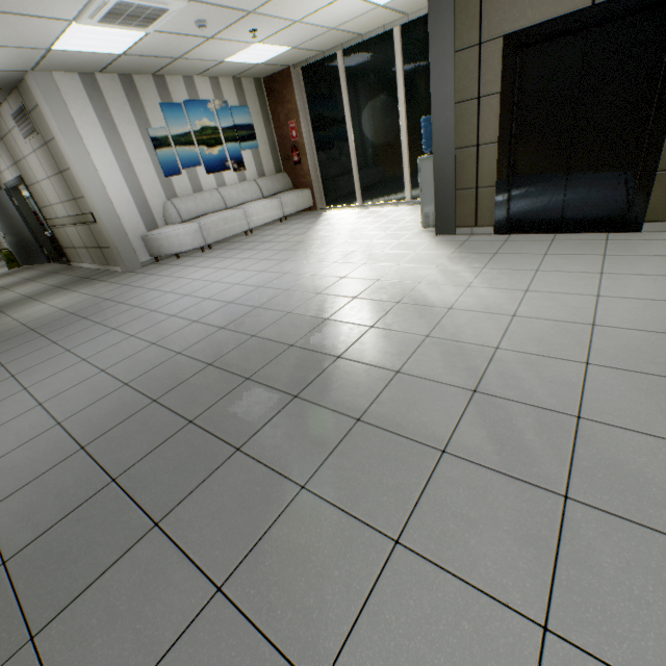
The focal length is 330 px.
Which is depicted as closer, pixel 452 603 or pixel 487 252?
pixel 452 603

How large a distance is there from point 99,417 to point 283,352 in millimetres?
1415

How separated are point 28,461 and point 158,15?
17.1 ft

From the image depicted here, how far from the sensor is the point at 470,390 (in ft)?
6.48

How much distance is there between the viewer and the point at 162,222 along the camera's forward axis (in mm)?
7117

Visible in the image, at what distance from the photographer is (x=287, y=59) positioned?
289 inches

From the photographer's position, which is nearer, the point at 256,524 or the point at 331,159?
the point at 256,524

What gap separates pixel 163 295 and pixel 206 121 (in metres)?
4.97

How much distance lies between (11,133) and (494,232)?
9558mm

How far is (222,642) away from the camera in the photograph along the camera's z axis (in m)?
1.13

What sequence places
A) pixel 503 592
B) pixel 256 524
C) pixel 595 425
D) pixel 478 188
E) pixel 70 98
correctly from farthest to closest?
pixel 70 98, pixel 478 188, pixel 595 425, pixel 256 524, pixel 503 592

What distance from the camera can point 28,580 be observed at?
1448 millimetres

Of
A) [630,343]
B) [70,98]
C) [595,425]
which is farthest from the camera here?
[70,98]

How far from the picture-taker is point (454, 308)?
2.90 meters

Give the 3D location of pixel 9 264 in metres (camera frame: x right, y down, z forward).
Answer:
(-9.84, -2.08, 10.14)

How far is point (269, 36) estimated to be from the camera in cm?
582

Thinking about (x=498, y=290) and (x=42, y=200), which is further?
(x=42, y=200)

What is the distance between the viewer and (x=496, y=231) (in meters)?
4.48

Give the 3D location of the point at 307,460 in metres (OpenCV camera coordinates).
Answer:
(-0.13, 0.67, 1.74)

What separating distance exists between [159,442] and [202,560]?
35.8 inches

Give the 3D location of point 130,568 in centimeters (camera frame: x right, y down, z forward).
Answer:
(-86, 100, 141)

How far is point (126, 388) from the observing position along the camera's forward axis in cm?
272

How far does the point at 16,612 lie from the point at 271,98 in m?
10.2
